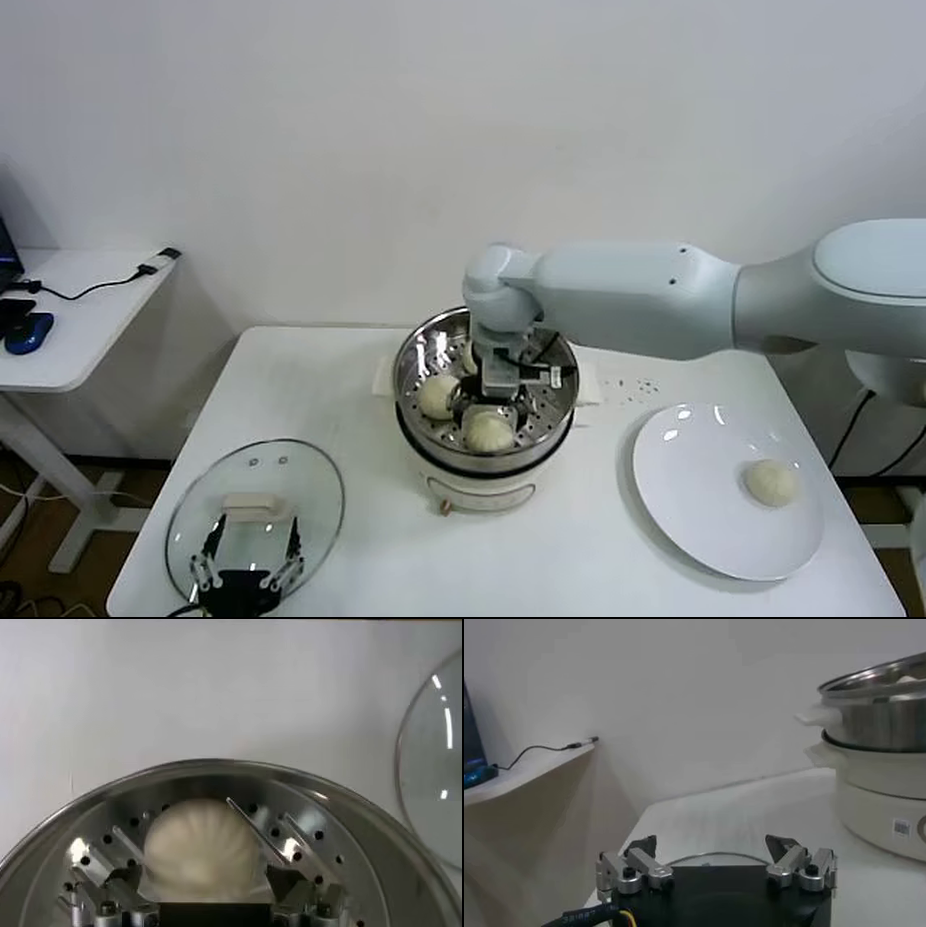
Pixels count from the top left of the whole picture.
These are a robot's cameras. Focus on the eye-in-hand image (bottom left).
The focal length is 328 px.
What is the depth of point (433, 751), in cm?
38.7
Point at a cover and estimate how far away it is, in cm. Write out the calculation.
Pixel: (456, 769)
Opposite edges: (450, 657), (450, 865)
Span in the image = 865 − 657 = 208 px
Physical span ≈ 24.8 cm
Distance = focal length × physical span / span in the image = 328 × 24.8 / 208 = 39.1 cm
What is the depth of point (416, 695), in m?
0.385
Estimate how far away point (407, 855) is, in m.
0.181
